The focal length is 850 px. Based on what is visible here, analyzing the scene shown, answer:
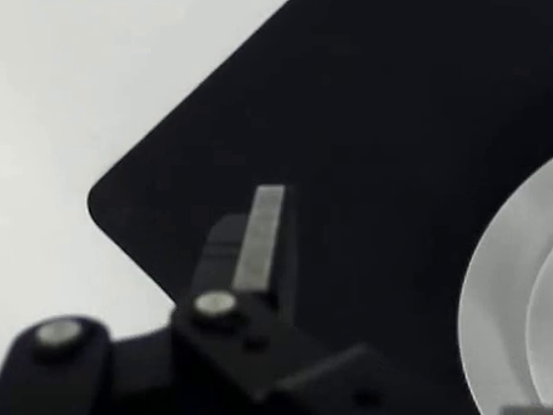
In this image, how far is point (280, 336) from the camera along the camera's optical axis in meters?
0.110

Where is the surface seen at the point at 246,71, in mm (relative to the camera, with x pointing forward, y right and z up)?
(390, -13, 62)

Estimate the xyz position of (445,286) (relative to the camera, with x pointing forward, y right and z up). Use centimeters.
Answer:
(41.2, 8.2, -3.8)

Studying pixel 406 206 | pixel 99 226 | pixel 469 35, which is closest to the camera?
pixel 469 35

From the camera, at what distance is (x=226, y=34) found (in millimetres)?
386

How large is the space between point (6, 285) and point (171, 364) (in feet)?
1.374

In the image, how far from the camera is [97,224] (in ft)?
1.525

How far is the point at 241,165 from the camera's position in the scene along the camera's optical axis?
416mm

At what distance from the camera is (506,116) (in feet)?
1.179

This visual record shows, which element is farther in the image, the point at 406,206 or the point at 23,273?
the point at 23,273

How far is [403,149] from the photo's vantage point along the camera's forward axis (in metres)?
0.383

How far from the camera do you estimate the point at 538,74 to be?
1.134 ft

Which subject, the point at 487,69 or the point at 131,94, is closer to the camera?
the point at 487,69

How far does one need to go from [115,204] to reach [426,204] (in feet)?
0.536

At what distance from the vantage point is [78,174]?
17.87 inches

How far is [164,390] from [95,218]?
0.357 metres

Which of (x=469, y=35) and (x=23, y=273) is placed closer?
(x=469, y=35)

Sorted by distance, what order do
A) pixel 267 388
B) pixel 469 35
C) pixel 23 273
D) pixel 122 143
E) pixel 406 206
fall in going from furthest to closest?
pixel 23 273 > pixel 122 143 > pixel 406 206 > pixel 469 35 > pixel 267 388

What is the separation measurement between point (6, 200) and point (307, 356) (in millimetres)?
404

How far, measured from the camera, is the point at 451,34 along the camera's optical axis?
1.147 feet

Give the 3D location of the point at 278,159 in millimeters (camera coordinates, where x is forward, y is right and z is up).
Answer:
(407, 2, 23)

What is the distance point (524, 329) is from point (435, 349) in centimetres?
6.2
